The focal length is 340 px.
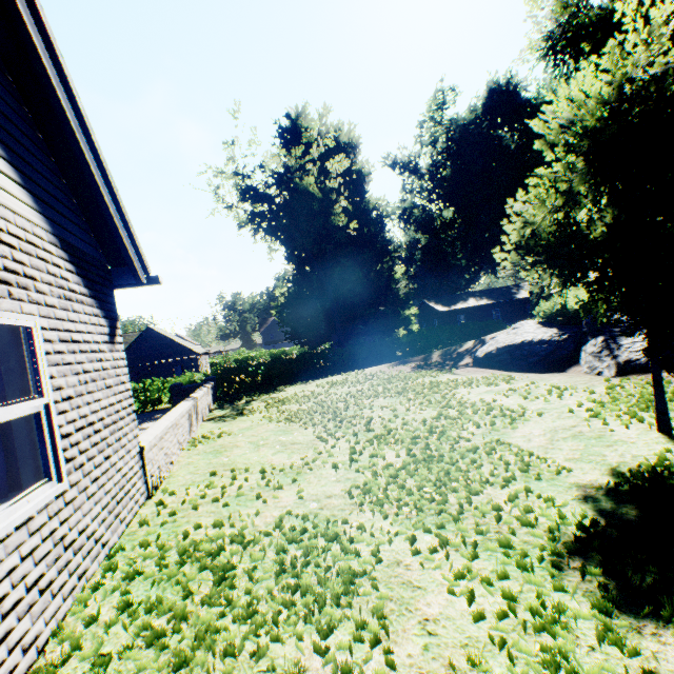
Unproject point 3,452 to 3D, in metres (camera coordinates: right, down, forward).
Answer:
(-2.84, 0.98, 2.87)

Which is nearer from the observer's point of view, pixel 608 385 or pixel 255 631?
pixel 255 631

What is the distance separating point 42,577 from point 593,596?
4.05 m

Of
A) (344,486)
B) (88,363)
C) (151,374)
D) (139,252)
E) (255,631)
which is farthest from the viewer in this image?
(151,374)

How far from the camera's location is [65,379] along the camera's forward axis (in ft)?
11.2

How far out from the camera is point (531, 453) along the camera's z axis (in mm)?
4559

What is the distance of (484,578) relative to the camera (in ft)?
8.38

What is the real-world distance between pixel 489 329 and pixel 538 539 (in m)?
27.4

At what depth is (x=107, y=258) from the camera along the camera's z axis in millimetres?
4992

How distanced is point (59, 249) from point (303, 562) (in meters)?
4.12

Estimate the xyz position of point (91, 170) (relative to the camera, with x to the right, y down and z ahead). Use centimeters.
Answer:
(-287, -195, 394)

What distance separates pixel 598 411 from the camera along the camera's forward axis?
571cm

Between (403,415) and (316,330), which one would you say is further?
(316,330)

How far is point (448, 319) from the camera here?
150 feet

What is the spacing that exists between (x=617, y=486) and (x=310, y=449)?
4.43 meters

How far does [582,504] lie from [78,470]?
500 centimetres

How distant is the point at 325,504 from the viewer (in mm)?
4117

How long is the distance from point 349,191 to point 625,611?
3453 cm

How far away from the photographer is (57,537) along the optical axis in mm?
2867

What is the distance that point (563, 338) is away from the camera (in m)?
9.88

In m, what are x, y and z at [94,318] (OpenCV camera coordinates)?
(-3.08, -0.23, 4.27)

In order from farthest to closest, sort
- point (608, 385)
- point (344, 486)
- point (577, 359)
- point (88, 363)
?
1. point (577, 359)
2. point (608, 385)
3. point (344, 486)
4. point (88, 363)

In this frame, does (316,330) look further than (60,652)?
Yes
